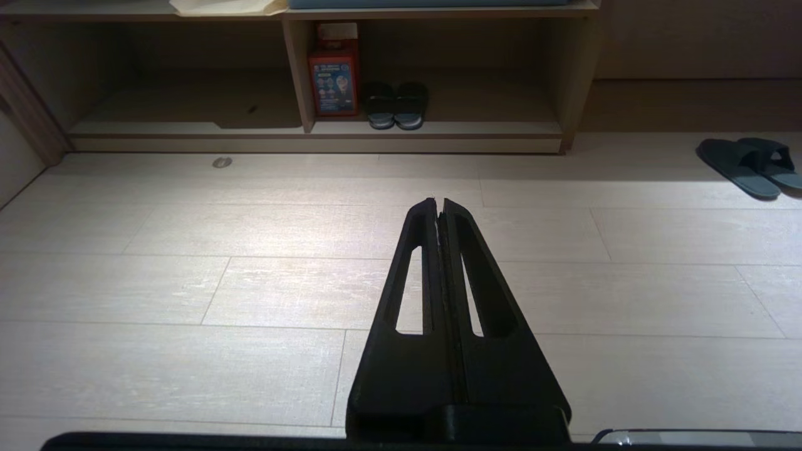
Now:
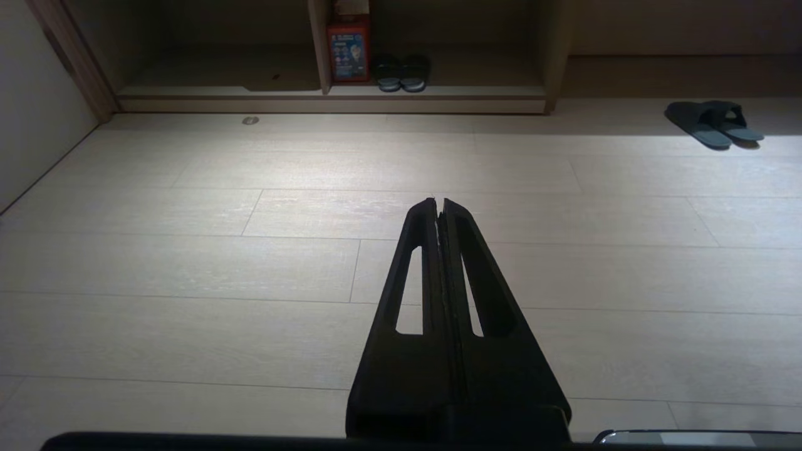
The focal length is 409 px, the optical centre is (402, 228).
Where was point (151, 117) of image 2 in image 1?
[108, 158]
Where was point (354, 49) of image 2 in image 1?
[341, 80]
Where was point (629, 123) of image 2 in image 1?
[657, 164]
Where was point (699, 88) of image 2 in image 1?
[732, 120]
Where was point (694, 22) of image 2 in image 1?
[723, 42]
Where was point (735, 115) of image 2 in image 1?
[781, 157]
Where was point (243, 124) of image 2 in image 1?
[213, 168]
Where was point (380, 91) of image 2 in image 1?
[370, 129]
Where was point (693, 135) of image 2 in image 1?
[733, 181]
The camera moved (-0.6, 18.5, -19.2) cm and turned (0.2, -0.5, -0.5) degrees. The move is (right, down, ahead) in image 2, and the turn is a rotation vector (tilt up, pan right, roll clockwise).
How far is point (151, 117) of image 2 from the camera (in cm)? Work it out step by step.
In image 1: (108, 158)
Lens distortion: small
Without the rotation = (108, 158) rotated by (-0.2, 0.5, 0.5) degrees = (114, 157)
Parallax in y = 157 - 117 = 40 px
Pixels from centre = 157 - 228 = -71 px
Depth = (focal length * move down - pixels from centre * move ahead) / parallax = (409 * 18.5 - (-71) * (-19.2)) / 40 = (7566.5 - 1363.2) / 40 = 6203.3 / 40 = 155.1 cm
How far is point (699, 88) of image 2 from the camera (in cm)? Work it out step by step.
In image 1: (732, 120)
Lens distortion: small
Without the rotation = (732, 120) rotated by (-0.2, 0.5, 0.5) degrees = (739, 124)
Parallax in x = 739 - 699 = 40 px
Pixels from centre = 739 - 402 = 337 px
Depth = (focal length * move right - pixels from centre * move ahead) / parallax = (409 * (-0.6) - 337 * (-19.2)) / 40 = (-245.4 - (-6470.4)) / 40 = 6225 / 40 = 155.6 cm
